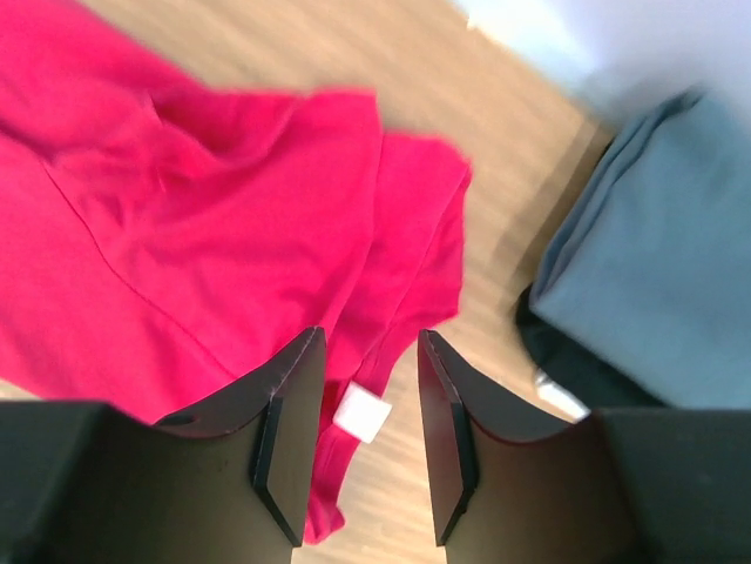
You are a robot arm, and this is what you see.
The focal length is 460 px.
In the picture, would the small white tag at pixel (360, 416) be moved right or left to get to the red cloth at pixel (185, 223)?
left
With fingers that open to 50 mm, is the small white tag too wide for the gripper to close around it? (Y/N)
N
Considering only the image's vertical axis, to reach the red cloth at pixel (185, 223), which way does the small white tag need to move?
up
